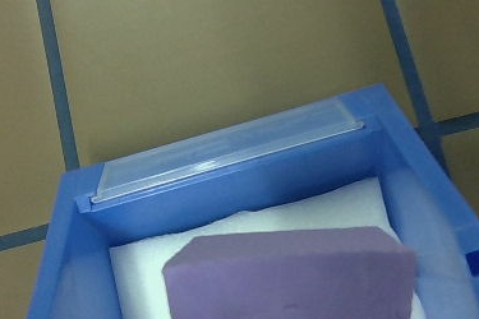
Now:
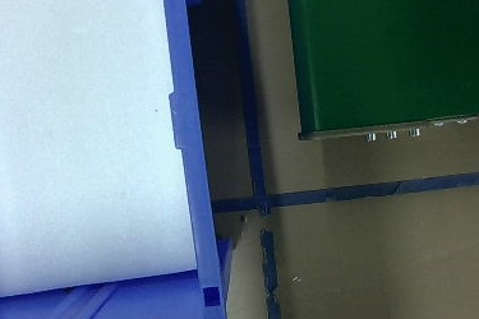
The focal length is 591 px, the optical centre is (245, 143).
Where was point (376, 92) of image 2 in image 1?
out of view
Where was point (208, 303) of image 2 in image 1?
out of view
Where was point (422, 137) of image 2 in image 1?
out of view
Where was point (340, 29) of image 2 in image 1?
out of view
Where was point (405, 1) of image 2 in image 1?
out of view
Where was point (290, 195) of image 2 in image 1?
out of view
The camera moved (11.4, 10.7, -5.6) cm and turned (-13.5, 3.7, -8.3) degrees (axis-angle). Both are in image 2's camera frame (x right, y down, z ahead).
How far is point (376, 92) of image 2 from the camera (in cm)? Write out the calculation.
Match in image 1: out of view, so can't triangulate
Depth by eye: about 37.3 cm
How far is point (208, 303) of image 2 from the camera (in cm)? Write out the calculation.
Match in image 1: out of view, so can't triangulate
Depth by eye: about 31.7 cm
